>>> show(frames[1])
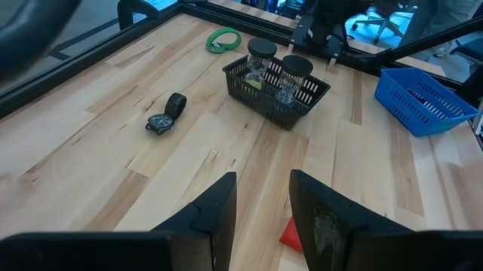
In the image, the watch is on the left.
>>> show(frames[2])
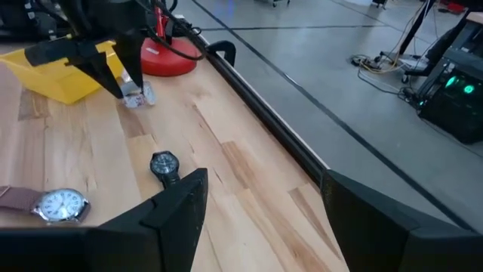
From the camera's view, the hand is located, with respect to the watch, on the right.
